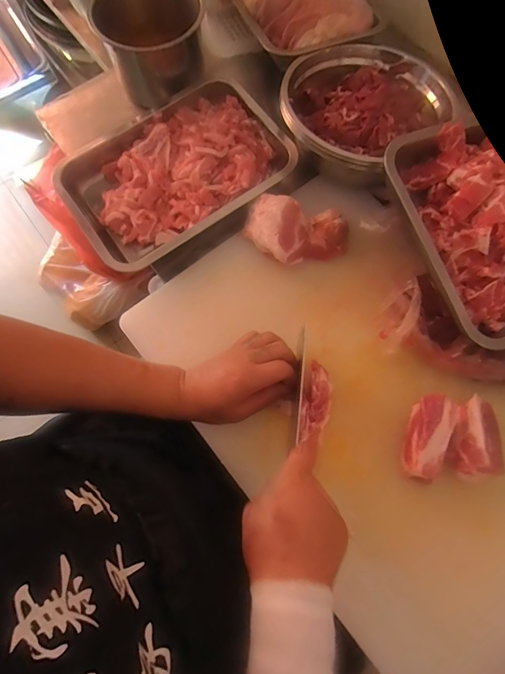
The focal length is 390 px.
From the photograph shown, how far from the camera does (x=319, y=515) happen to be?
31.8cm

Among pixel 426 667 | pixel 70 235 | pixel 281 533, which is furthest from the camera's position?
pixel 70 235

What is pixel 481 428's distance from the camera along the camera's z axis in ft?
1.435

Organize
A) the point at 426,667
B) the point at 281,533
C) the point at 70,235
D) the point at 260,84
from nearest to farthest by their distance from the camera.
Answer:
the point at 281,533 → the point at 426,667 → the point at 260,84 → the point at 70,235

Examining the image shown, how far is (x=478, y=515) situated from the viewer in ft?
1.426

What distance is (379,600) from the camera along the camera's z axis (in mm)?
428

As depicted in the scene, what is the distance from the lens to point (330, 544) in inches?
12.15

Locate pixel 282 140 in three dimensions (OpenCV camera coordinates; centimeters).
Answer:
(4.6, -30.7, 60.9)

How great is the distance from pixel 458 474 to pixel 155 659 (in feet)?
1.150

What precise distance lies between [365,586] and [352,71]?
692 millimetres

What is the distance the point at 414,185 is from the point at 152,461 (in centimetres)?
44.9

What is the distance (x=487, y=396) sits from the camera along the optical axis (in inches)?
18.53

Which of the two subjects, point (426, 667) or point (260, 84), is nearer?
point (426, 667)

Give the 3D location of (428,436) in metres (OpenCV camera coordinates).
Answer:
(0.196, 0.111, 0.433)

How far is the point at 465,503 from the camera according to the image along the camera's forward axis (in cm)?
44.0

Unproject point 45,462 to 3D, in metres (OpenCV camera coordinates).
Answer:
(-0.143, 0.087, 0.270)

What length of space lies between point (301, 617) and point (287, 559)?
0.121ft

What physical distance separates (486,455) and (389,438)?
10.0 cm

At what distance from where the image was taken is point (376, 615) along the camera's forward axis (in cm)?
42.3

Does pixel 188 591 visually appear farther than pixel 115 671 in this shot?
Yes

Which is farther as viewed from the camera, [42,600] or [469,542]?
[469,542]

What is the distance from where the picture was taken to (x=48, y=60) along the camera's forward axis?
140.0cm
